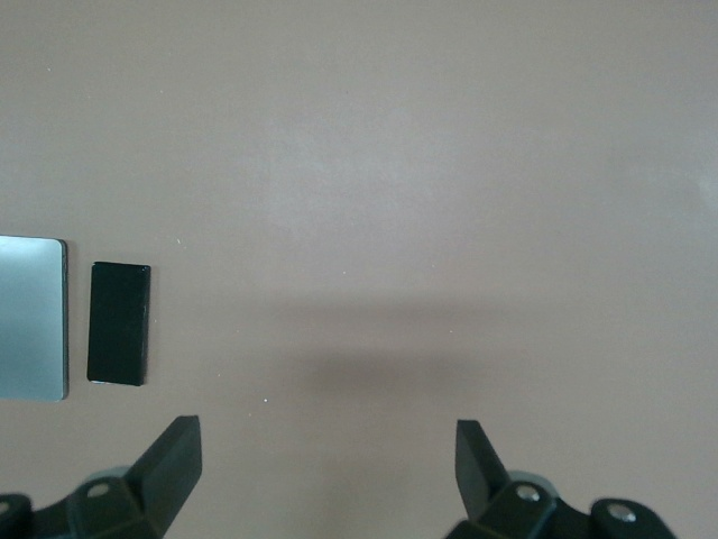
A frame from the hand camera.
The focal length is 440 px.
What's your best estimate of how long the phone is? Roughly is fine. Use a full sentence.

The object referred to as the phone is roughly 155 millimeters long.

Set the gripper width for the phone: how wide is it? Roughly is fine. Use a full sentence.

A gripper closing on the phone needs an opening of about 74 millimeters.

The phone — depth? Roughly is fine. Use a full sentence.

Measured from the camera, the phone is 553 millimeters away.

